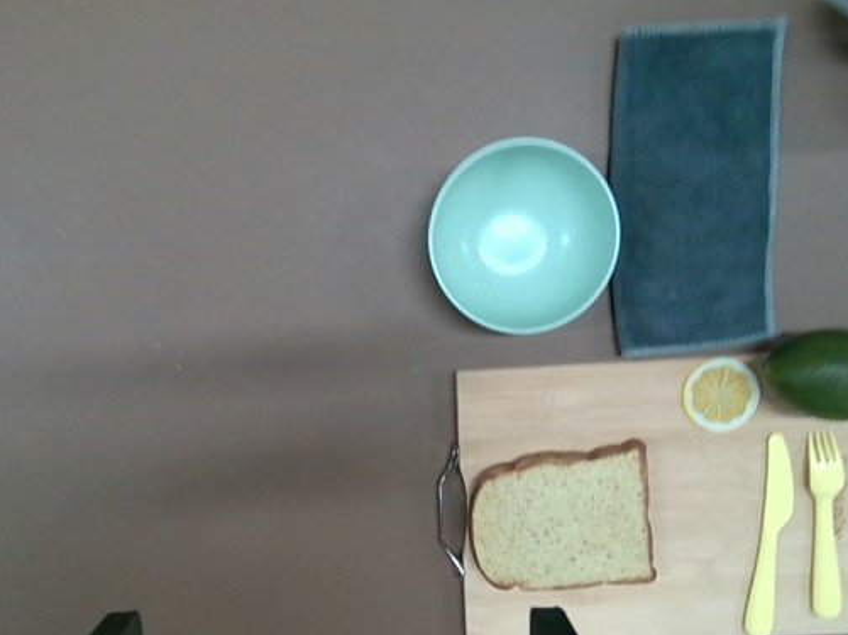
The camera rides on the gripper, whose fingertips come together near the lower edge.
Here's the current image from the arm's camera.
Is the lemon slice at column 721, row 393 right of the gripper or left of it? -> Pretty sure it's right.
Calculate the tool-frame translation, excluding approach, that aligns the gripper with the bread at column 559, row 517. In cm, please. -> The alignment correction needed for the bread at column 559, row 517 in the gripper's own frame is 15.5 centimeters to the right and 9.0 centimeters down.
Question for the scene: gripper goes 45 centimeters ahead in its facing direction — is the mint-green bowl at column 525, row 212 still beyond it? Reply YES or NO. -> NO
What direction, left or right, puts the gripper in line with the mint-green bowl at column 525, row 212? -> Right, I think.
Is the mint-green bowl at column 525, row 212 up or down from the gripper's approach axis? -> In the gripper's frame, pointing straight at the mint-green bowl at column 525, row 212 requires the gripper to move up.
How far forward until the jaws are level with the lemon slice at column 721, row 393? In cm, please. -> Around 34.5 centimeters to go.
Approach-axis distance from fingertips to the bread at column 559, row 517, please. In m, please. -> Around 0.346 meters forward.
